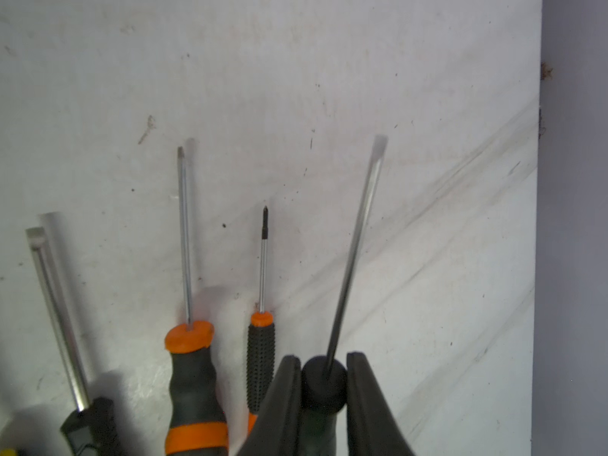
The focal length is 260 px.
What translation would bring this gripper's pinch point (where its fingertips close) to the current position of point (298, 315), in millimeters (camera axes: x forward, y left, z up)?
(49, 10, 3)

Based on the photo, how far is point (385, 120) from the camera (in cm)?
14.9

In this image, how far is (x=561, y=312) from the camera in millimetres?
229

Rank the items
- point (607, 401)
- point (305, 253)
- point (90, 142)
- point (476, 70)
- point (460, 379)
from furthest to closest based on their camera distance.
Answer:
point (607, 401) → point (460, 379) → point (476, 70) → point (305, 253) → point (90, 142)

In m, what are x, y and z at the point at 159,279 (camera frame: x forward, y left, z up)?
(0.121, 0.065, -0.021)

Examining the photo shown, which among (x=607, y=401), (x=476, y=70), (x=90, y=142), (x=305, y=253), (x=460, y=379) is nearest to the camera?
(x=90, y=142)

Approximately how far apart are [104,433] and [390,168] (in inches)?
7.07

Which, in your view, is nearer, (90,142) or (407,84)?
(90,142)

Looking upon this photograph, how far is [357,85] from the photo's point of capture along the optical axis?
0.463 ft

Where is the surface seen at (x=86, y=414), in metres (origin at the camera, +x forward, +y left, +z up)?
(0.109, 0.086, -0.069)

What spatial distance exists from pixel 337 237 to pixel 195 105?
9.3 centimetres

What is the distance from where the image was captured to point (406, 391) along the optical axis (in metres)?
0.177

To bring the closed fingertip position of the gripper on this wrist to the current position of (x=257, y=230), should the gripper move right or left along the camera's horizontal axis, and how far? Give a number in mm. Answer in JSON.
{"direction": "left", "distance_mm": 31}

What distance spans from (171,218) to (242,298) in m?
0.049

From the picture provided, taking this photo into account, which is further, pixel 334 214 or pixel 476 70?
pixel 476 70

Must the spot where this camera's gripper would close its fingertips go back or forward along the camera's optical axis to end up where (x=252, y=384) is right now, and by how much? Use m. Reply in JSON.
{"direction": "forward", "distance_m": 0.034}

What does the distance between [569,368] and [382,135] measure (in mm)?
289

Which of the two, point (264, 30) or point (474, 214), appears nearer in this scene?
point (264, 30)

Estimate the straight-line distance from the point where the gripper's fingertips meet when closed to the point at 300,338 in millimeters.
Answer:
52

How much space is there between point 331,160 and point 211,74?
0.224 feet

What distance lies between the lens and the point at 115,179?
11.2 cm

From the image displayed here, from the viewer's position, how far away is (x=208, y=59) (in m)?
0.117

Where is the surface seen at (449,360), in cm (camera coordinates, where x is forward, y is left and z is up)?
(18.9, -11.1, -9.4)

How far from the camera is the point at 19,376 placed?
11.0cm

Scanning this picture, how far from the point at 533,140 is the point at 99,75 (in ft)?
0.928

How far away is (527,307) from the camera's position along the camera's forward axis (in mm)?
214

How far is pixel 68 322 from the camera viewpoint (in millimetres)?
108
